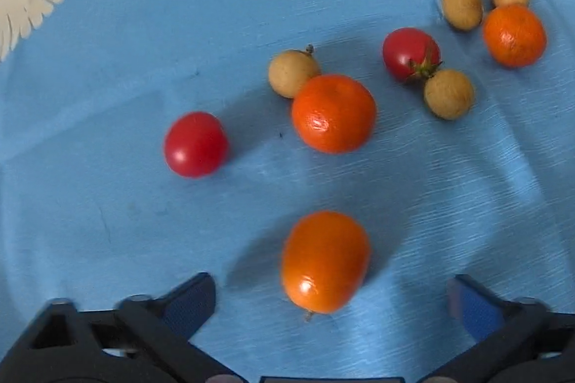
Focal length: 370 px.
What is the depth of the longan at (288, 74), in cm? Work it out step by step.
Physical span ≈ 2.6 cm
Opposite edges: (268, 82), (318, 64)
Span in the image = √((318 − 268)² + (82 − 64)²) = 53 px
Distance = focal length × physical span ÷ span in the image = 370 × 2.6 ÷ 53 = 18.2 cm
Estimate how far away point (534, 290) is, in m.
0.14
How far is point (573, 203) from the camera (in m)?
0.16
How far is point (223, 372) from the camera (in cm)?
6.4
